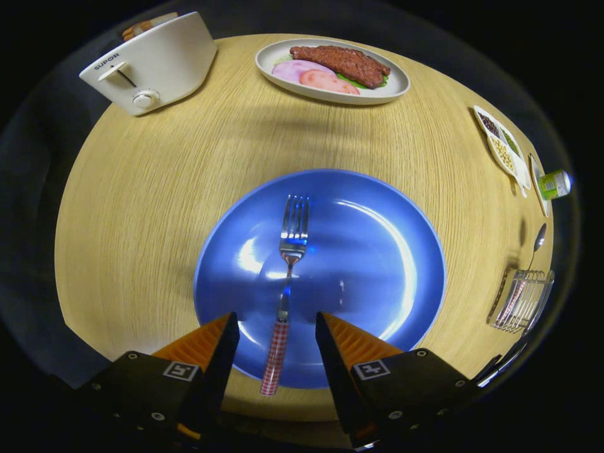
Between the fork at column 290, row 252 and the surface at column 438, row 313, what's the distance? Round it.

~14 cm.

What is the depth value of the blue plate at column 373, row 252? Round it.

~17 cm.

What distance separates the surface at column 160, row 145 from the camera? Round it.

~19 cm.

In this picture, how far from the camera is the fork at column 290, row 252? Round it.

~16 cm.

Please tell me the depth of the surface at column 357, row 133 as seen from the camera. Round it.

~19 cm.

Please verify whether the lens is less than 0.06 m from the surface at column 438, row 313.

No.

